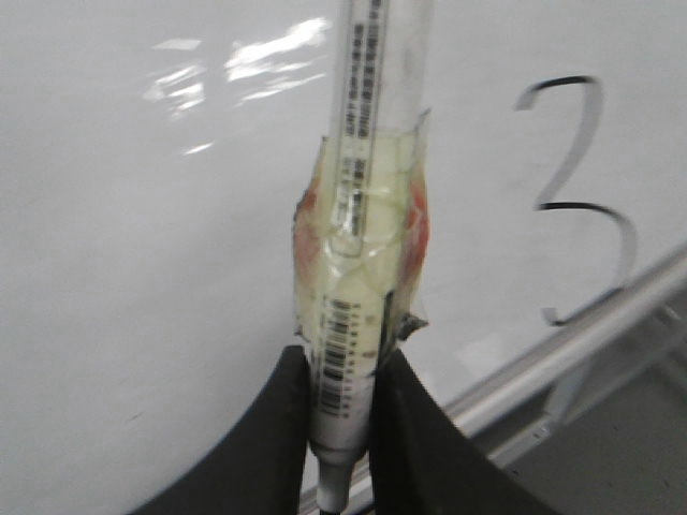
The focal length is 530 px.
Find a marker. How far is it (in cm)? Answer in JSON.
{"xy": [361, 225], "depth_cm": 8.9}
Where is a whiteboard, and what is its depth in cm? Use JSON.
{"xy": [163, 126], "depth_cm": 17.0}
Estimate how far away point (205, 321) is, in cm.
18.6
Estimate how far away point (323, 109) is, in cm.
18.7
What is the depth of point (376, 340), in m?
0.097
